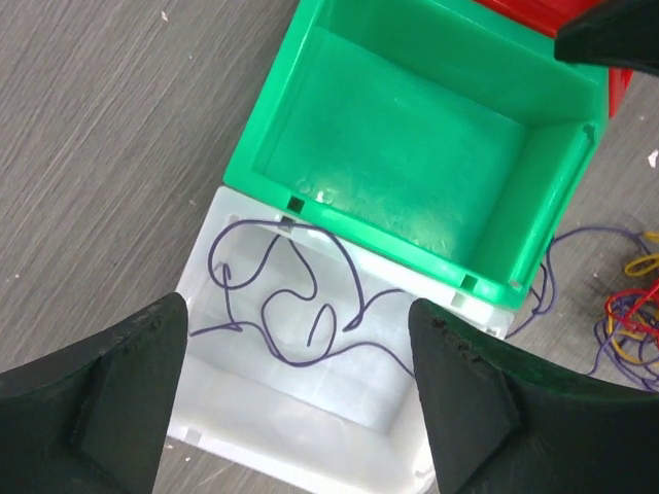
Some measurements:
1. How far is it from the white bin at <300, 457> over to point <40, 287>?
roughly 0.191 meters
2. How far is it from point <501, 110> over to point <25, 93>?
roughly 0.291 meters
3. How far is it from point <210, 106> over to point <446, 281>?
roughly 0.173 meters
